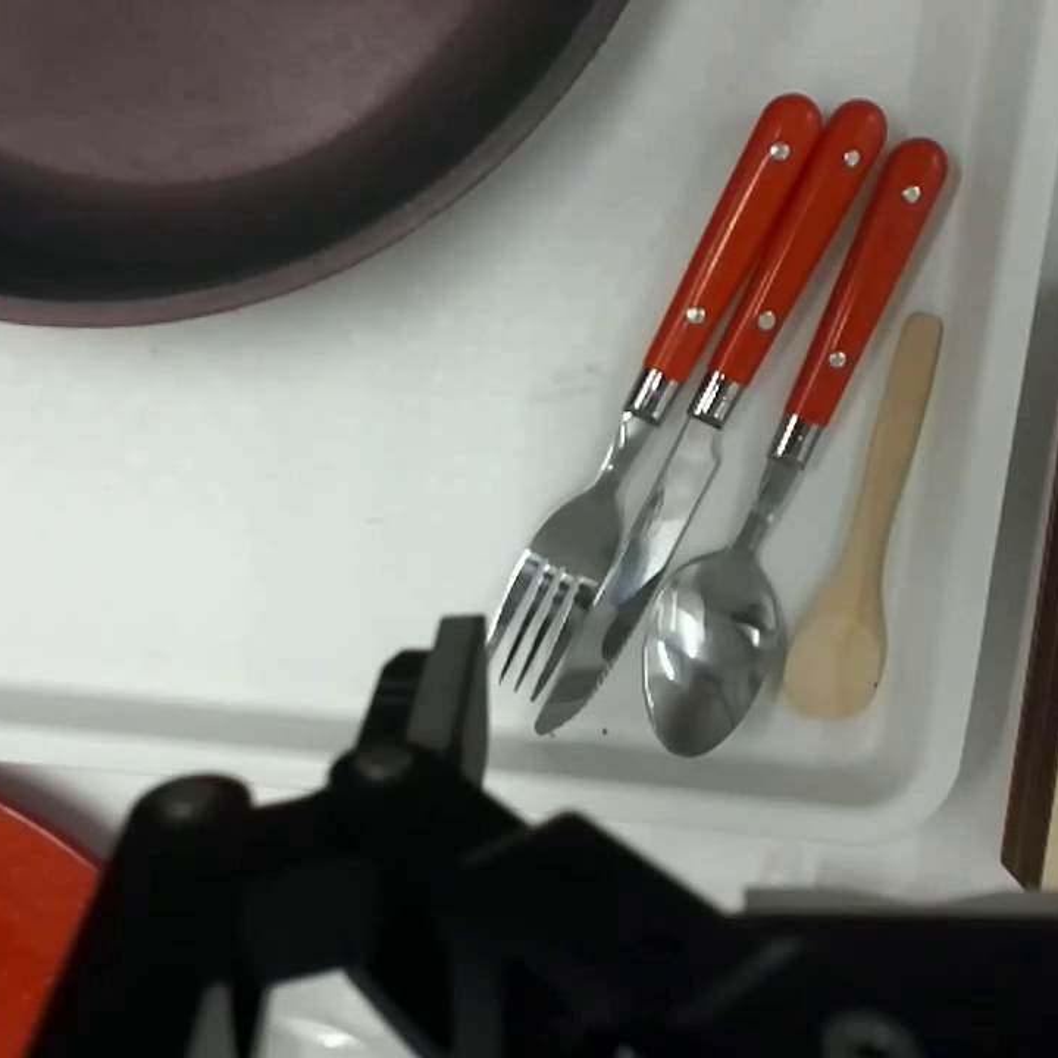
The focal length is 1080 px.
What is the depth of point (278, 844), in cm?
10.7
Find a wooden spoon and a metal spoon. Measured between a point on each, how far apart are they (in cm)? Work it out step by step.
Wooden spoon: at (875, 516), depth ≈ 32.3 cm
Metal spoon: at (797, 438), depth ≈ 31.9 cm
Offset in the image plane ≈ 3.4 cm
Depth offset = 32.3 - 31.9 = 0.4 cm
Total distance = √(offset in the image plane² + depth offset²) = √(3.4² + 0.4²) = 3.4 cm
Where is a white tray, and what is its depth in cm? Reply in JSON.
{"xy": [218, 485], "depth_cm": 33.5}
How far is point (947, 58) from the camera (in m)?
0.307
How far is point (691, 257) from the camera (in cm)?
32.0
